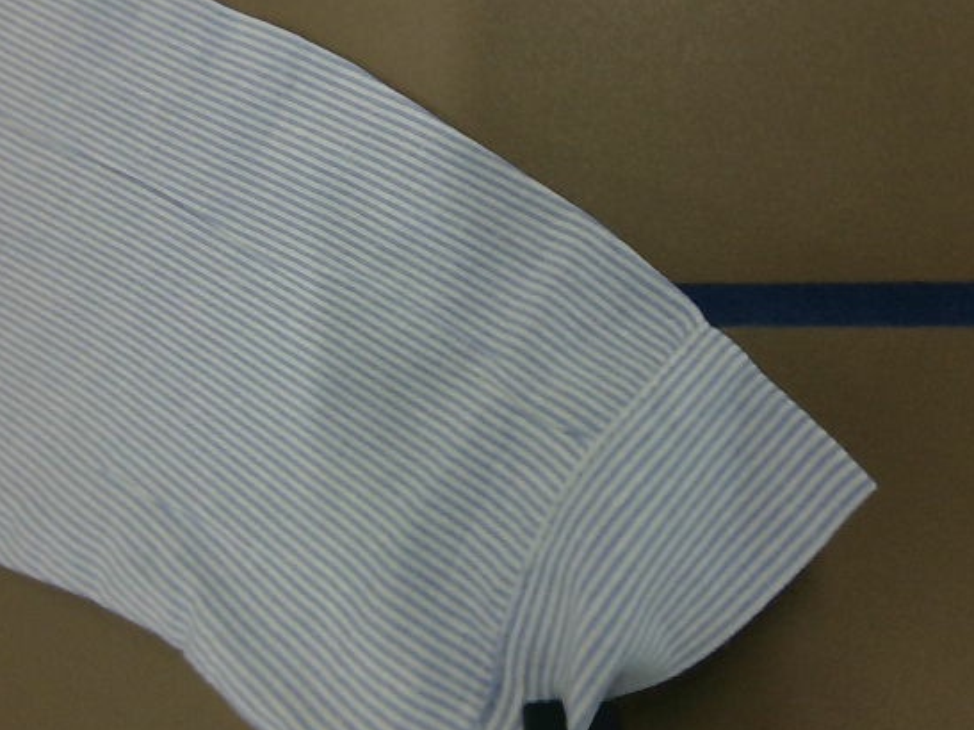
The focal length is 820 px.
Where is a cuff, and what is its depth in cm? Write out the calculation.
Location: (695, 542)
Opposite edges: (497, 701), (794, 404)
Span in the image = √((794 − 497)² + (701 − 404)²) = 420 px
True span ≈ 8.9 cm
Depth = focal length × true span ÷ span in the image = 820 × 8.9 ÷ 420 = 17.4 cm
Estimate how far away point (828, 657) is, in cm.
18.5
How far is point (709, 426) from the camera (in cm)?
17.4
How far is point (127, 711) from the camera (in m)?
0.213
